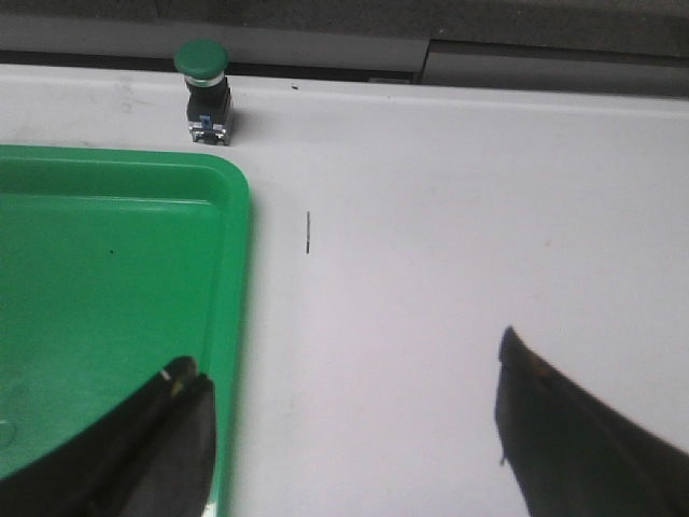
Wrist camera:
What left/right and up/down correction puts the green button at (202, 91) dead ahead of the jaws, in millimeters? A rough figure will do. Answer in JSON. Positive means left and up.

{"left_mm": 107, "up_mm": 40}

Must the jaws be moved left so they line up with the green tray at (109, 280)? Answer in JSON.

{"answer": true}

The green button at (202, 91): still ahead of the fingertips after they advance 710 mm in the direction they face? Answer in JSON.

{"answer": false}

